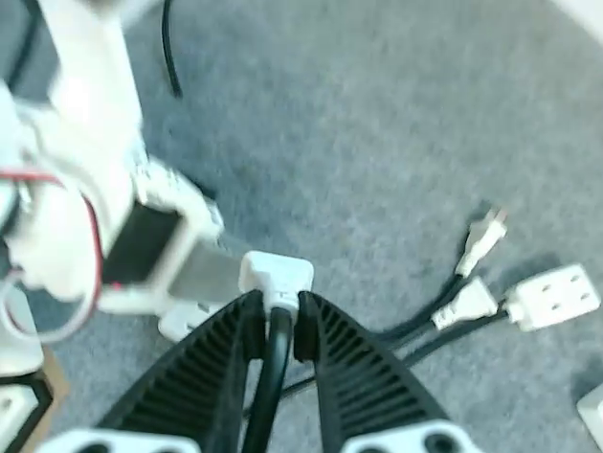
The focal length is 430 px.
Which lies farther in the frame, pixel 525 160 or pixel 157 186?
pixel 525 160

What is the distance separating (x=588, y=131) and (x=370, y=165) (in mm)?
194

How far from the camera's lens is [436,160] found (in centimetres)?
32.2

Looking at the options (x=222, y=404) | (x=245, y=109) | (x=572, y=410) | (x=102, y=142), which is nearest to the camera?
(x=222, y=404)

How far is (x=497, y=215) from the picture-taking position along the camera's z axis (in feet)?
0.98

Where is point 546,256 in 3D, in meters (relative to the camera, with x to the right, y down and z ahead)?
(0.172, 0.021, 0.301)

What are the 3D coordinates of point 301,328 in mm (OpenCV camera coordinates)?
(0, 29, 122)

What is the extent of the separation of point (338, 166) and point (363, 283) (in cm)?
8.8

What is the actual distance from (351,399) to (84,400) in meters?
0.20

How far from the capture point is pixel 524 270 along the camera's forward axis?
295 mm

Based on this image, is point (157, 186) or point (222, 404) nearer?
point (222, 404)

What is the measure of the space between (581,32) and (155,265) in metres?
0.44

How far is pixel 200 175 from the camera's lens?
0.29m

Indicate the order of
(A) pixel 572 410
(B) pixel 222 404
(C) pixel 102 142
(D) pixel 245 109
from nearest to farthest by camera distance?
(B) pixel 222 404 < (C) pixel 102 142 < (A) pixel 572 410 < (D) pixel 245 109

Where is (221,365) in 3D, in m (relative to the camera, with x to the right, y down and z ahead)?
(-0.018, 0.031, 0.098)

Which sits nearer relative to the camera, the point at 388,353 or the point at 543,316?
the point at 388,353

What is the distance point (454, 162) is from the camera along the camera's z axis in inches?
12.73

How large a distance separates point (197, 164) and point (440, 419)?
0.818ft

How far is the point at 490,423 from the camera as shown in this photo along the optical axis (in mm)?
251

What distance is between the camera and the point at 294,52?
13.67 inches

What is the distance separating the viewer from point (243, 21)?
35.3 cm

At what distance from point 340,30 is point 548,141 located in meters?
0.19

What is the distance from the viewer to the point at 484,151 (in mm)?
331
